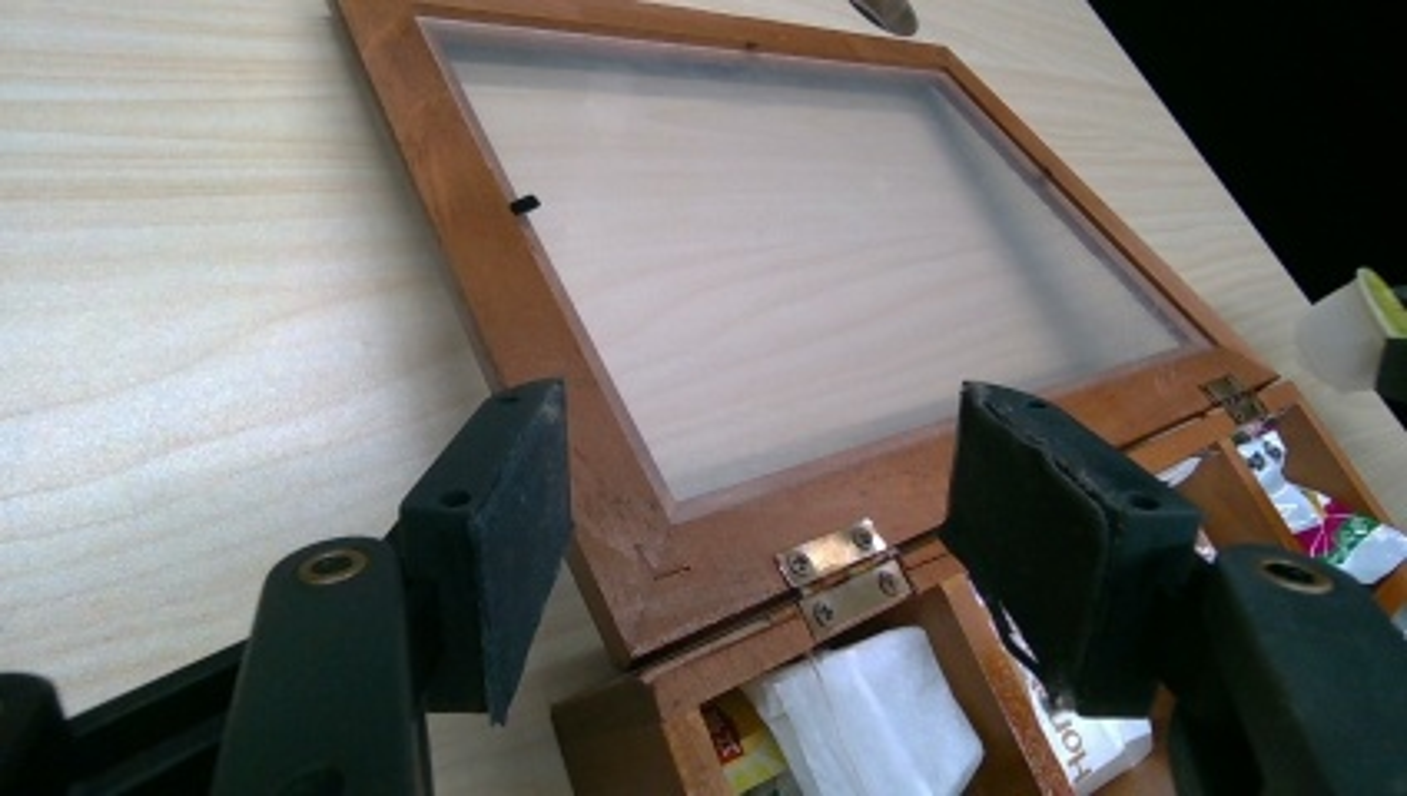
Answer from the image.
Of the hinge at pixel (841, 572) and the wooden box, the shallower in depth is the hinge.
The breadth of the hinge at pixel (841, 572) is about 1.5 centimeters.
